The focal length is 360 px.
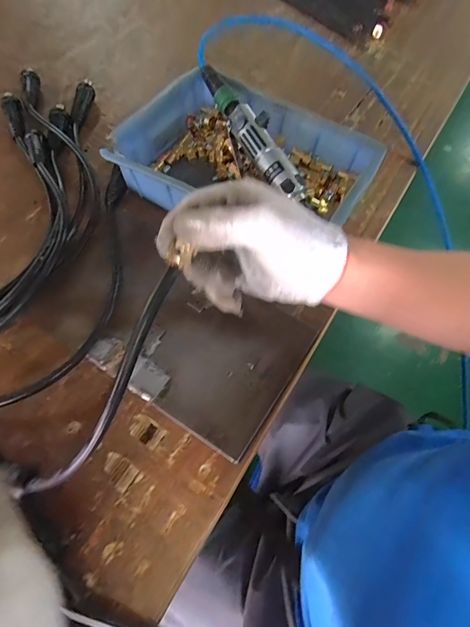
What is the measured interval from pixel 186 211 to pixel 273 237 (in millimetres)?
66

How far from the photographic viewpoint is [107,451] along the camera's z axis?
36.5 cm

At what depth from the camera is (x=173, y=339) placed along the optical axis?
40.3 centimetres

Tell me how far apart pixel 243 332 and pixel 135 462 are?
0.569 ft

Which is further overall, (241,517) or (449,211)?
(449,211)

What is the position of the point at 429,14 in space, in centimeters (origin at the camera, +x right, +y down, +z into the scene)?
(46.6, -71.5, 86.9)

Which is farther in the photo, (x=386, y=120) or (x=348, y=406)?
(x=386, y=120)

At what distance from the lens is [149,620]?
1.021 ft

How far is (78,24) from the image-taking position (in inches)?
27.47

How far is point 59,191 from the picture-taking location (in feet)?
1.492

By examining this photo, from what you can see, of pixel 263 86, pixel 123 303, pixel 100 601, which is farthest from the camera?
pixel 263 86

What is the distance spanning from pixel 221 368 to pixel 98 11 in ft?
2.613

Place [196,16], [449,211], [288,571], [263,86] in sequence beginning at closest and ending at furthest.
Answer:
[288,571] < [263,86] < [196,16] < [449,211]

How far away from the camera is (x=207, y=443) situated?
360 millimetres

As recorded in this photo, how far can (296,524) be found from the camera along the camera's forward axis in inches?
19.56

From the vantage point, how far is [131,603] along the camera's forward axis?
12.40 inches

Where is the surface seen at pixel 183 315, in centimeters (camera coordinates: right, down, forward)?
(-5.9, 0.2, 41.2)

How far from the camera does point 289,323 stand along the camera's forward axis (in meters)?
0.418

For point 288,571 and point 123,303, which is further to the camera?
point 288,571

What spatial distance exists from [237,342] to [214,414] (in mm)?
82

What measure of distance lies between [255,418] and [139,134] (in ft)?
1.279

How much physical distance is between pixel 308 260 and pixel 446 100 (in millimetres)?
1282

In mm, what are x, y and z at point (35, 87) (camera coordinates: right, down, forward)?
(-315, -356, 572)
